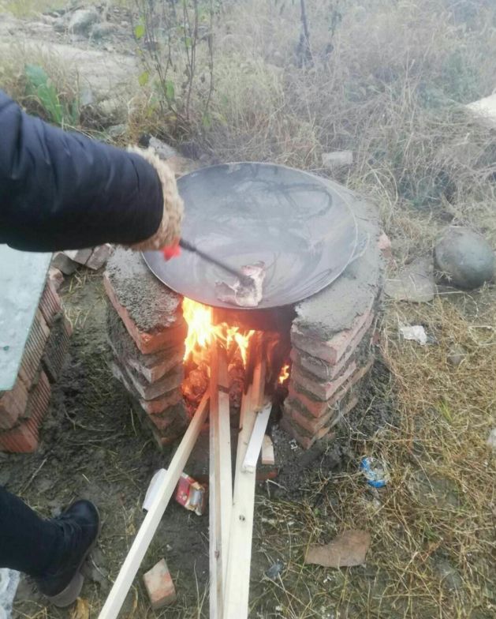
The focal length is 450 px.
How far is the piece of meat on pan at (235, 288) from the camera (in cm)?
177.3
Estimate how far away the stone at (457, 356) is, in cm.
263.1
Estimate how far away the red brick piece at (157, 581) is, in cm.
178.6
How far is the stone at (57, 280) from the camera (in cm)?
290.2
